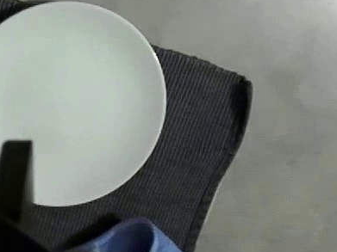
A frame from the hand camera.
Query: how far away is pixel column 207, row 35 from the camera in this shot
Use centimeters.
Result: 45.1
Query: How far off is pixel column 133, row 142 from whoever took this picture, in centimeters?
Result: 44.1
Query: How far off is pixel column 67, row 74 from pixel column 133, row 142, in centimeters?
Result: 6.7
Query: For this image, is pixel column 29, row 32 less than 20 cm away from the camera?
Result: No
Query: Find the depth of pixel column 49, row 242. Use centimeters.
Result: 44.9
